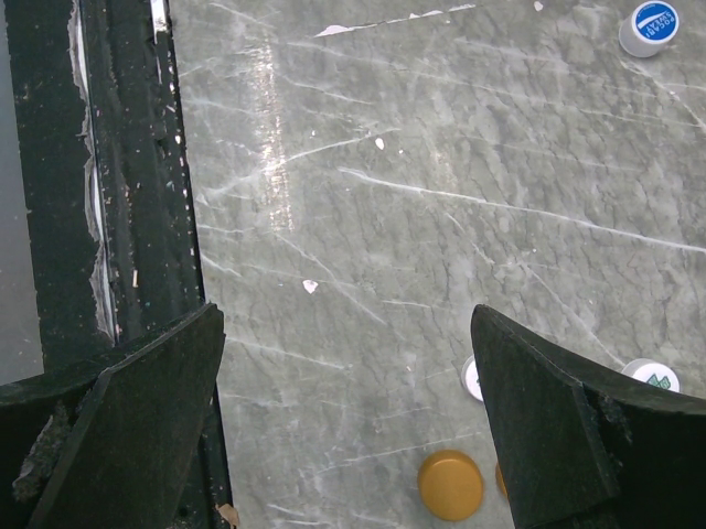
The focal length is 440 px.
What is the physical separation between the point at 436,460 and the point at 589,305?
138mm

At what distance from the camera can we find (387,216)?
11.35 inches

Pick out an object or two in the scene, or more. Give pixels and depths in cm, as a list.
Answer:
- orange cap (451,486): 26.4 cm

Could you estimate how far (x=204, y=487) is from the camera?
0.282 meters

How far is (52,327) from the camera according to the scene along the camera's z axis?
294 mm

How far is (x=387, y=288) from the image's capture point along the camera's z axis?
0.285 meters

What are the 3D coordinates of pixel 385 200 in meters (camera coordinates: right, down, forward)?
(0.016, -0.042, 0.289)

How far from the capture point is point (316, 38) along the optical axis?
0.300 metres

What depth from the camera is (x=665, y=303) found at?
273 mm

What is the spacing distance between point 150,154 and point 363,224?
15.7 centimetres

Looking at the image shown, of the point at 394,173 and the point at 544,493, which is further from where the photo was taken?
the point at 394,173

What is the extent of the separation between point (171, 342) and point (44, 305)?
0.824ft

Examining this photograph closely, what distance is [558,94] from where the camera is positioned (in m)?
0.286

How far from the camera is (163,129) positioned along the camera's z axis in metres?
0.301

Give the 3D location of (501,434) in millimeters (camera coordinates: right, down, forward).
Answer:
(38, 46, 116)
